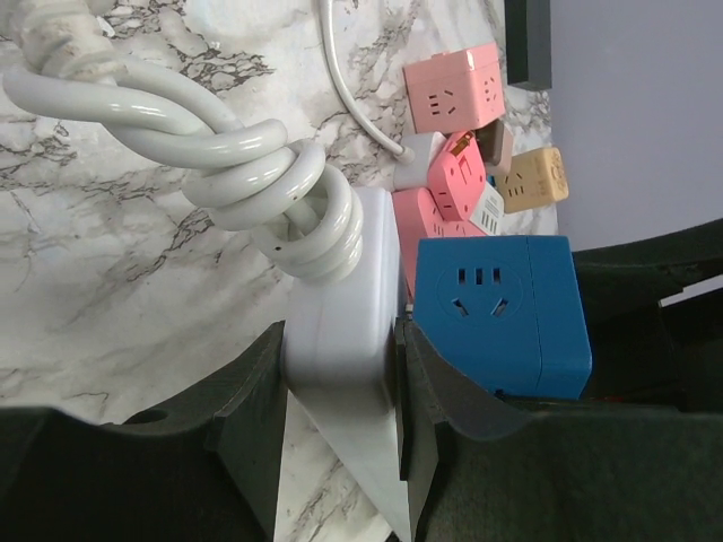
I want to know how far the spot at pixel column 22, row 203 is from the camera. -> Approximately 16.7 cm
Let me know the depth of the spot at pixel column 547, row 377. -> Approximately 14.7 cm
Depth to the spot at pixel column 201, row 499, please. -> Approximately 6.2 cm
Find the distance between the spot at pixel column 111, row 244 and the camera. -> Approximately 19.3 cm
